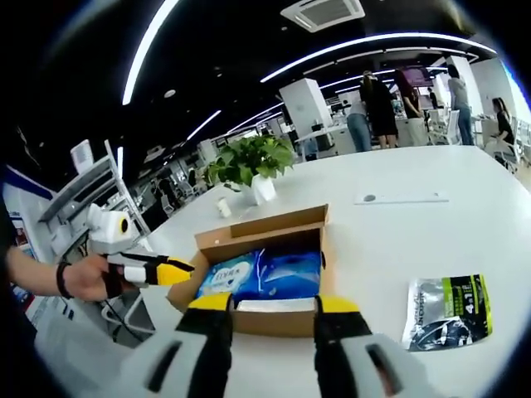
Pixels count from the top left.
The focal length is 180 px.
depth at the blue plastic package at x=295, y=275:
251 mm
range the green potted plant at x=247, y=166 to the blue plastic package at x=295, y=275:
508 mm
